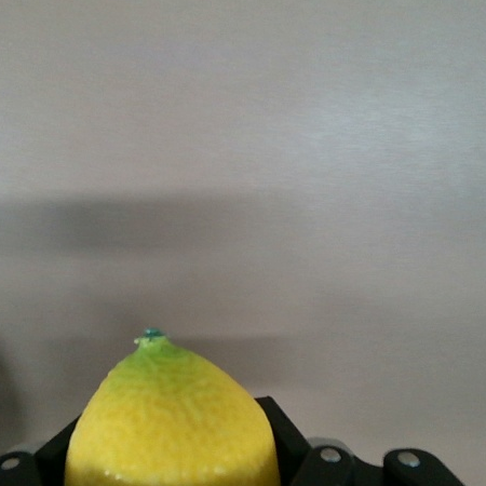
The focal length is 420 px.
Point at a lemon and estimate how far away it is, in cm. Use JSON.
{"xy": [172, 437], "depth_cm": 9.7}
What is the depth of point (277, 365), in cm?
23.7
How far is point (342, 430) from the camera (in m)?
0.24
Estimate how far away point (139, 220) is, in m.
0.23
